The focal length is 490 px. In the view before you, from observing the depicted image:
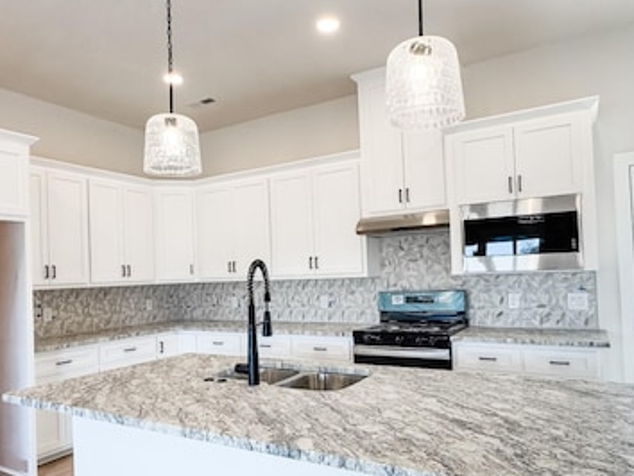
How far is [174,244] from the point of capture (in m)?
4.86

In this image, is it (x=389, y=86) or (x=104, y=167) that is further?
(x=104, y=167)

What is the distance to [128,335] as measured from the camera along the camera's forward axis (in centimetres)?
414

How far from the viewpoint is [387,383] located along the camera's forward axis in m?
1.95

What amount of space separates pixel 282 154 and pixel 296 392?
3.46 meters

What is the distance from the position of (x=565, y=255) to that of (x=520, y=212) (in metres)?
0.40

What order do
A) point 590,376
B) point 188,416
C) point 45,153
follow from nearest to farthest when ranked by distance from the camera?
point 188,416 → point 590,376 → point 45,153

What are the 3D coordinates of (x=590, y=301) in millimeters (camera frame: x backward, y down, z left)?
(-3462, 463, -1949)

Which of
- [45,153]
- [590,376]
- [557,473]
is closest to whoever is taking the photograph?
[557,473]

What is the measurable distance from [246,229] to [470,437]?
356 cm

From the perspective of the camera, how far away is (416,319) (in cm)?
405

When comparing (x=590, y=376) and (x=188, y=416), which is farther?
(x=590, y=376)

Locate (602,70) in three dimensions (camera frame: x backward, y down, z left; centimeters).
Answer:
(-354, -118, -203)

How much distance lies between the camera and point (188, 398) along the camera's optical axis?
71.0 inches

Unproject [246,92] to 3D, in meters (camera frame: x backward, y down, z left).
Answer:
(-4.38, -1.28, 0.63)

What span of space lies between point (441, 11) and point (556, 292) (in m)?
2.12

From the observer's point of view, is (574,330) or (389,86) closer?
(389,86)

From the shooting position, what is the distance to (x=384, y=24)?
130 inches

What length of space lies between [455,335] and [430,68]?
214 centimetres

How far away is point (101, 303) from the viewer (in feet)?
15.0

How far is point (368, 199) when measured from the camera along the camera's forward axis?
3969 mm

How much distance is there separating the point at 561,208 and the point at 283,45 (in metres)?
2.22

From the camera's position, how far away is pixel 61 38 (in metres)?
3.28
